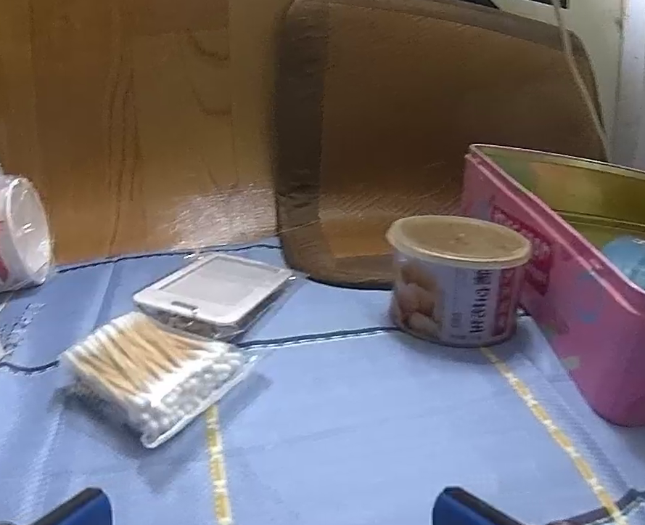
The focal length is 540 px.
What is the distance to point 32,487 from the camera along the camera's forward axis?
18.7 centimetres

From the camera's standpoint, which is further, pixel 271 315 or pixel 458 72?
pixel 458 72

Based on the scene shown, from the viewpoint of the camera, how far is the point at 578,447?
220 millimetres

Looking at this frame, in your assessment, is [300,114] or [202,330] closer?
[202,330]

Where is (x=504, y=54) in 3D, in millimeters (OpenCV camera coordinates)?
(185, -218, 505)

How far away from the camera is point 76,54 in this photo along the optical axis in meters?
0.425

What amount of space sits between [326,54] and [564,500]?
0.411 metres

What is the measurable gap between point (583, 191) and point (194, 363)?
43.1 cm

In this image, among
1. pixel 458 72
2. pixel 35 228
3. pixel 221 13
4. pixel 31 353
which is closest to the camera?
pixel 31 353

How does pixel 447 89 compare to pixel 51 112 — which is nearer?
pixel 51 112

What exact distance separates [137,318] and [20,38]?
0.315 m

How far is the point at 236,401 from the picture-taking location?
250 millimetres

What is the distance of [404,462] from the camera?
213 millimetres

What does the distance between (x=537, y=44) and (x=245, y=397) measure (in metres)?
0.481

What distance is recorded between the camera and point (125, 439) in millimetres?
219

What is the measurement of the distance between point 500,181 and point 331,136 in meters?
0.171

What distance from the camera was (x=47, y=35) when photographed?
409mm

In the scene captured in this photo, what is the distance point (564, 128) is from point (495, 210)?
0.701ft

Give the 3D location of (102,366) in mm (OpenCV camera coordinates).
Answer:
(-104, 47, 239)

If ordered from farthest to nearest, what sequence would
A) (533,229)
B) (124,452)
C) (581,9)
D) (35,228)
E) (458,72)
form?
1. (581,9)
2. (458,72)
3. (35,228)
4. (533,229)
5. (124,452)

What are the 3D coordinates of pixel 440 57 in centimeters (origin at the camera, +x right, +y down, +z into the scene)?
(11.5, -20.2, 49.2)

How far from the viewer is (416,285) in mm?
303

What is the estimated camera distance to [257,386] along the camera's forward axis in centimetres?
26.1
